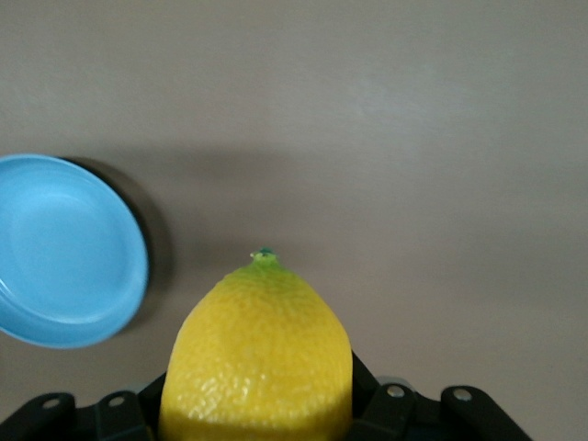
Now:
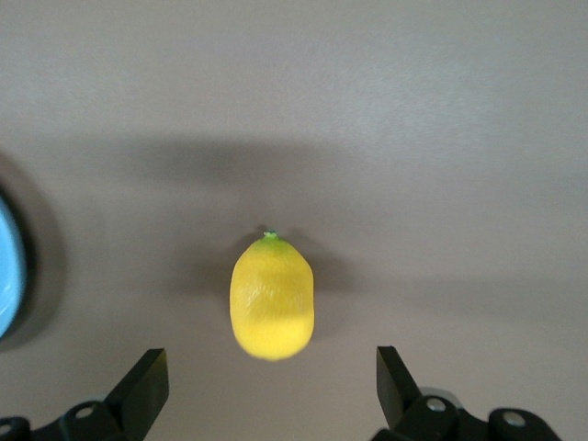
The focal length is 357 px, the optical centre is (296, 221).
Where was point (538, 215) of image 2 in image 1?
[546, 215]
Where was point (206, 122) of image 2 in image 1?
[295, 150]
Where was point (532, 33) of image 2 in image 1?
[539, 83]
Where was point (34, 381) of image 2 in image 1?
[142, 361]
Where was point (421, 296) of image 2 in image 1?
[458, 279]
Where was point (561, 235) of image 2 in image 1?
[563, 229]
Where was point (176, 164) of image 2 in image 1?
[271, 182]
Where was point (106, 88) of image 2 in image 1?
[217, 125]
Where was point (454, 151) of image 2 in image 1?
[483, 168]
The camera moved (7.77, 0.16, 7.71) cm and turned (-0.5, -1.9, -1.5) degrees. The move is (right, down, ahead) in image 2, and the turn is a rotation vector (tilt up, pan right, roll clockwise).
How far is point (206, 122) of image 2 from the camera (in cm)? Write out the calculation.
In image 1: (295, 150)
Lens distortion: small
Corrected for the turn = (295, 150) rotated by (0.5, 1.9, 1.5) degrees = (309, 147)
Parallax in x = 309 − 206 = 103 px
Pixels from centre = 309 − 296 = 13 px
Depth = (focal length × move right − pixels from centre × move ahead) / parallax = (357 × 7.77 − 13 × 7.71) / 103 = (2773.89 − 100.23) / 103 = 2673.66 / 103 = 26.0 cm
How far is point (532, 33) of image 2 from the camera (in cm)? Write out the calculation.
In image 1: (539, 83)
Lens distortion: small
Corrected for the turn = (539, 83) rotated by (0.5, 1.9, 1.5) degrees = (561, 83)
Parallax in y = 83 − 33 = 50 px
Pixels from centre = 83 − 221 = -138 px
Depth = (focal length × move down − pixels from centre × move ahead) / parallax = (357 × 0.16 − (-138) × 7.71) / 50 = (57.12 − (-1063.98)) / 50 = 1121.1 / 50 = 22.4 cm
